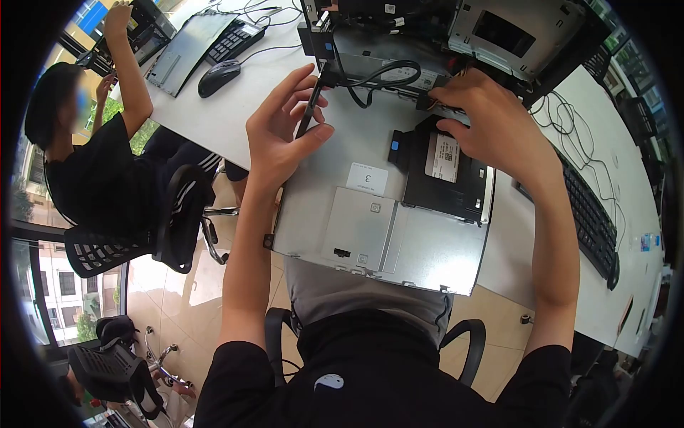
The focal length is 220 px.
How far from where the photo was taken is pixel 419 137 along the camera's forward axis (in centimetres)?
26.2

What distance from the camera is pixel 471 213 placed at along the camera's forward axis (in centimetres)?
24.9

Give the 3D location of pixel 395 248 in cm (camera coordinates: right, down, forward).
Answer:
(6.2, 4.5, 26.6)

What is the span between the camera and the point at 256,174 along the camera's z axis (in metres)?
0.238

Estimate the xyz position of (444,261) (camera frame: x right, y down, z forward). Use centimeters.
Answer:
(13.3, 6.6, 26.8)

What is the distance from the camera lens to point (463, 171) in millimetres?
255

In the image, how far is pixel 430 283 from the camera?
266 mm

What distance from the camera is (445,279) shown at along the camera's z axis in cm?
26.6

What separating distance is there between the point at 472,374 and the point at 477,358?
53mm

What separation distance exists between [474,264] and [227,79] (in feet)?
1.779

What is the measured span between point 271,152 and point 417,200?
0.583ft

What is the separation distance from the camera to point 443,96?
196mm

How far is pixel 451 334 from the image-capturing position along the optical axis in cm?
55.1

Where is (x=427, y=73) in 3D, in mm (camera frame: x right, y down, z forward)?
(110, -189, 238)

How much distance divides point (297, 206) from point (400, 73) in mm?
235

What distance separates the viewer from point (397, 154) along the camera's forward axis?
10.66 inches
